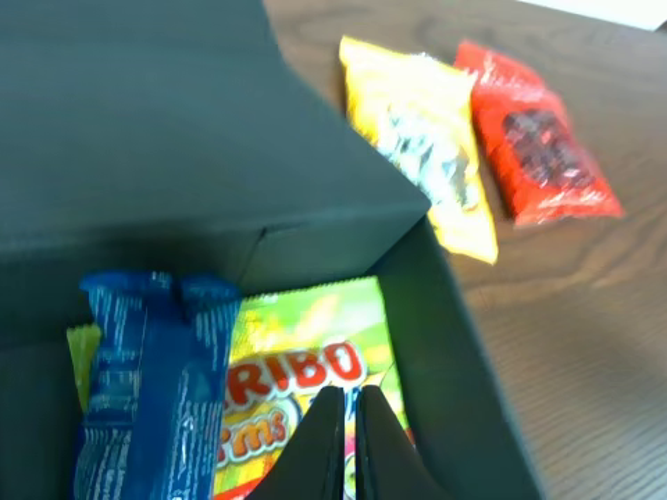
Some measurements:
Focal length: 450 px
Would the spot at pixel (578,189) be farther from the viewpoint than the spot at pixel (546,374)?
Yes.
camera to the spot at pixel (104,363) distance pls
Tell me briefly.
146 mm, roughly.
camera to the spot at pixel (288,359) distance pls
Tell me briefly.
210 mm or so.
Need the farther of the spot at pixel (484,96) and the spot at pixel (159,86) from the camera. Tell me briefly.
The spot at pixel (484,96) lies farther out.
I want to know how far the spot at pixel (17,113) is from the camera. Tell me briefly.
It's roughly 185 mm from the lens.
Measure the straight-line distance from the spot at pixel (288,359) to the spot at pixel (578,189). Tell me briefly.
Just about 273 mm.
